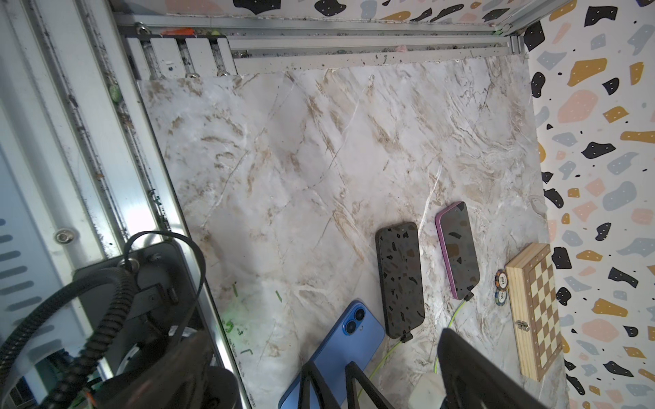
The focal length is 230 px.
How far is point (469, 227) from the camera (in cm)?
38.5
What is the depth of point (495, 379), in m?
0.07
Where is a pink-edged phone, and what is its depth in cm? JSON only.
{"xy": [451, 220], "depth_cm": 36.4}
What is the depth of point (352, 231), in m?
0.29
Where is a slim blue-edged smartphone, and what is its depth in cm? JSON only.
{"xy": [353, 339], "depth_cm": 28.1}
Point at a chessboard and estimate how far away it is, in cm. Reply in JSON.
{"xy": [530, 278], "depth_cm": 44.2}
